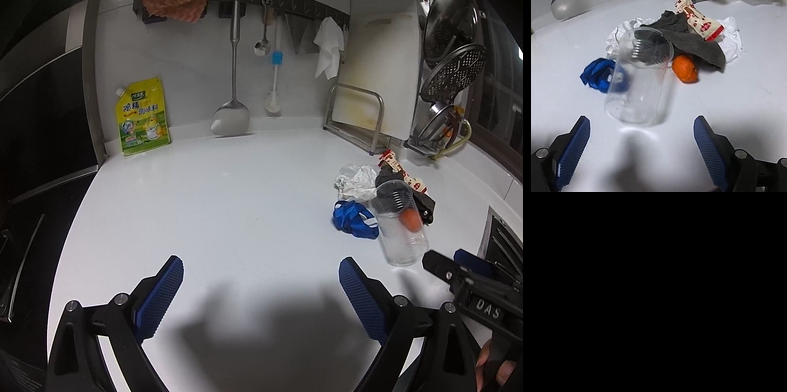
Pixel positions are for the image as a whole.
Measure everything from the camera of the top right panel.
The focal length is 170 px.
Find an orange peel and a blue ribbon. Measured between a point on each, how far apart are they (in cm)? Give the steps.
Orange peel: at (684, 69), depth ≈ 19.6 cm
Blue ribbon: at (597, 73), depth ≈ 21.4 cm
Difference across the image ≈ 10.8 cm
Depth difference = 21.4 - 19.6 = 1.8 cm
Total distance = √(difference across the image² + depth difference²) = √(10.8² + 1.8²) = 10.9 cm
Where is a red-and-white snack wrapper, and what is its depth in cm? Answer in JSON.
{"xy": [698, 22], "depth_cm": 23.1}
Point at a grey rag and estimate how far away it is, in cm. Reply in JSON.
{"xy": [693, 45], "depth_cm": 17.8}
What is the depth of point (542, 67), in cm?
30.5
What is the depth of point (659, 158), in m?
0.14
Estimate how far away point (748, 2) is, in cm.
38.4
